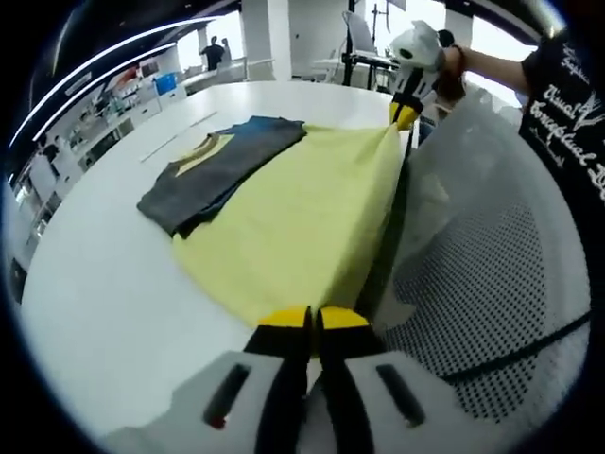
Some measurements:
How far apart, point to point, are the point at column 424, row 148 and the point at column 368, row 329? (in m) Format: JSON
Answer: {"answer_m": 0.291}
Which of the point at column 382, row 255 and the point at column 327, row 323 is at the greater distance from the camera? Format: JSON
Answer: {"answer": "point at column 382, row 255"}
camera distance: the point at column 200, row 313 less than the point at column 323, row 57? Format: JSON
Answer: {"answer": true}
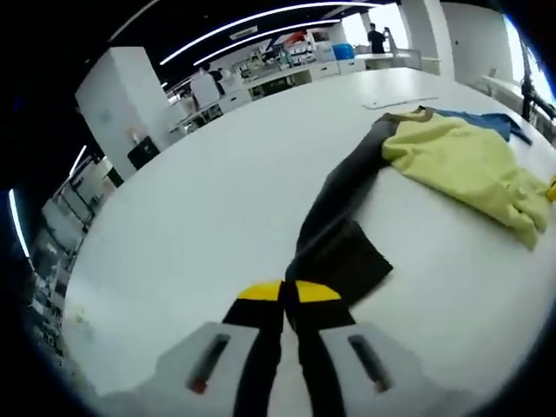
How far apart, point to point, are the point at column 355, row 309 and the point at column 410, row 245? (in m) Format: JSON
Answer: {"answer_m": 0.079}
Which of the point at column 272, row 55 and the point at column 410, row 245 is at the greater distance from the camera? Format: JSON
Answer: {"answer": "point at column 272, row 55"}
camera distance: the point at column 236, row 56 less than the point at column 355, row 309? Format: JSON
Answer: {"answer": false}
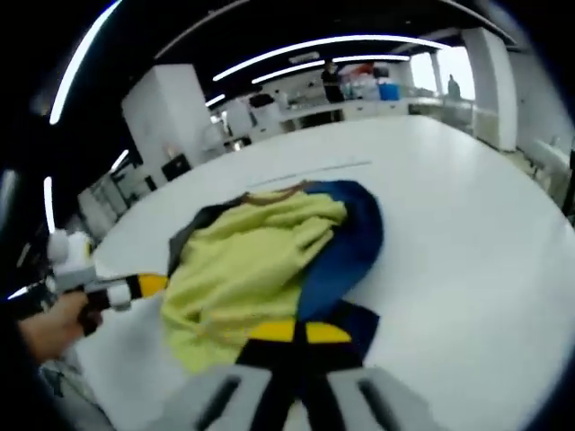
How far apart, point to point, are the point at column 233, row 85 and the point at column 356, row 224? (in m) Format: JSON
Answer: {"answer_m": 6.777}
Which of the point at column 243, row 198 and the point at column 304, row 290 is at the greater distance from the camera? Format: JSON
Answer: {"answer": "point at column 243, row 198"}
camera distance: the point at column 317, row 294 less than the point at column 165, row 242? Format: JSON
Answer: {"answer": true}
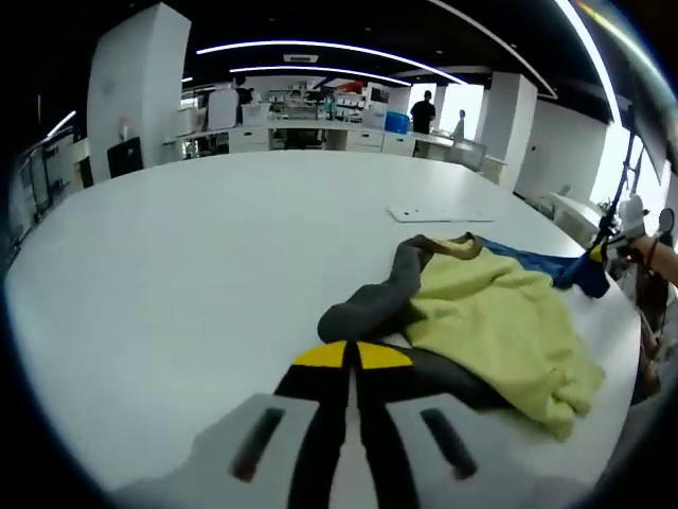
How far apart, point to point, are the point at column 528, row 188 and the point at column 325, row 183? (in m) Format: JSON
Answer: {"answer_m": 5.398}
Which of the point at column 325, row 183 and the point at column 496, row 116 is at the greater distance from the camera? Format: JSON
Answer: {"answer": "point at column 496, row 116"}
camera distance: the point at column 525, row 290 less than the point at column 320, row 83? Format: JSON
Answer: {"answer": true}
